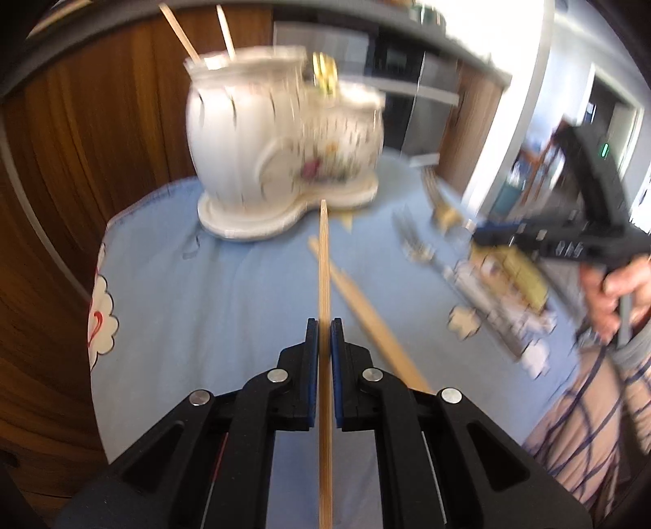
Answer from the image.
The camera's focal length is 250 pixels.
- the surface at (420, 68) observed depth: 17.0 inches.
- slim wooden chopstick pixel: (324, 285)
